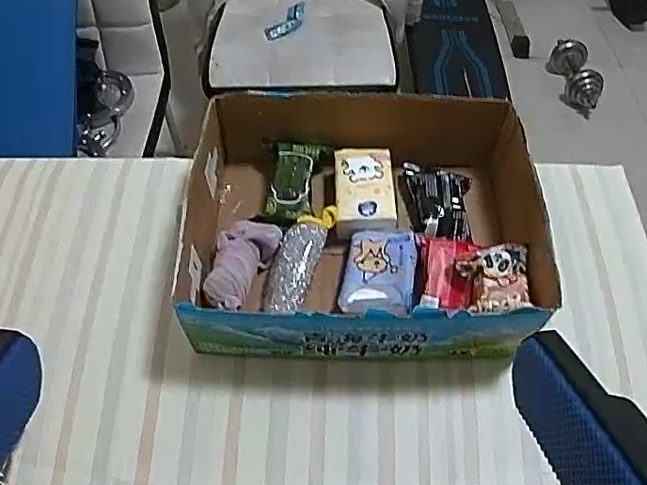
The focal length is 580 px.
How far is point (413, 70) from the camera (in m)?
1.543
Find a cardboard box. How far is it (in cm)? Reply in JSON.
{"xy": [529, 185], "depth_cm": 50.1}
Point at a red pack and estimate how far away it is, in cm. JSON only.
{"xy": [445, 273], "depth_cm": 50.3}
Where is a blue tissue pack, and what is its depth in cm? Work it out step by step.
Pixel: (373, 273)
Endpoints: (344, 270), (415, 274)
Size in the image = sqrt((415 - 344)^2 + (274 - 270)^2) = 71 px
True size ≈ 6.6 cm
Distance from the camera = focal length * true size / size in the image = 580 * 6.6 / 71 = 53.9 cm
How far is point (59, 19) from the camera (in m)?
1.001
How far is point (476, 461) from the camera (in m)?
0.430
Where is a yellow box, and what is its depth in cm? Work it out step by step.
Pixel: (364, 190)
Endpoints: (333, 194), (395, 190)
Size in the image = sqrt((395 - 333)^2 + (194 - 190)^2) = 62 px
True size ≈ 6.2 cm
Distance from the camera = focal length * true size / size in the image = 580 * 6.2 / 62 = 58.0 cm
